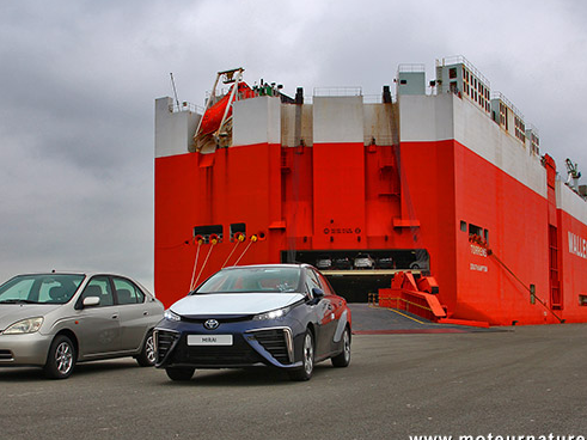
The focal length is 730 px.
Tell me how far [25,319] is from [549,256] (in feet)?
196

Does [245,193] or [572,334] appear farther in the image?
[245,193]

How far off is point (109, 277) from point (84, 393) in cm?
328

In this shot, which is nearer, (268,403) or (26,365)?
(268,403)

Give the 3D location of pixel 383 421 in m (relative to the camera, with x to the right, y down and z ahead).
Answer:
(0.72, 1.63, 5.87)

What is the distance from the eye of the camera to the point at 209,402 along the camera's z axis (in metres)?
7.10

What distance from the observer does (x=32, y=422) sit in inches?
231

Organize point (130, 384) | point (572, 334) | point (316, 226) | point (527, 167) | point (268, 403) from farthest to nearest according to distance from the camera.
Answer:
point (527, 167)
point (316, 226)
point (572, 334)
point (130, 384)
point (268, 403)

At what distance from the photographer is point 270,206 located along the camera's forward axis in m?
43.6

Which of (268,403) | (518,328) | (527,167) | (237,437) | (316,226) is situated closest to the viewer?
(237,437)

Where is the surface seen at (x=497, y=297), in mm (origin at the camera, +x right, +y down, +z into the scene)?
(13869, 5234, 49608)

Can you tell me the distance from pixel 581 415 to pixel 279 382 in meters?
3.86

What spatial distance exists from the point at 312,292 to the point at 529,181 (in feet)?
172

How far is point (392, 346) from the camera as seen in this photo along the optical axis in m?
17.0

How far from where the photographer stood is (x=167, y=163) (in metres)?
48.1

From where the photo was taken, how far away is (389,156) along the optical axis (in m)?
45.1

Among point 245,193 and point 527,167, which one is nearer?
point 245,193

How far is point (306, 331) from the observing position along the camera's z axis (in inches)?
358

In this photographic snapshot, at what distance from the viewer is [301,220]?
44.0 meters

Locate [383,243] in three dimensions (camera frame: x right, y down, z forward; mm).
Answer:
(5354, 1393, 43588)

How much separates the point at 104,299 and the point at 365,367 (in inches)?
158

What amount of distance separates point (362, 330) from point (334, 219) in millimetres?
18032

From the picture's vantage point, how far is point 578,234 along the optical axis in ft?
241
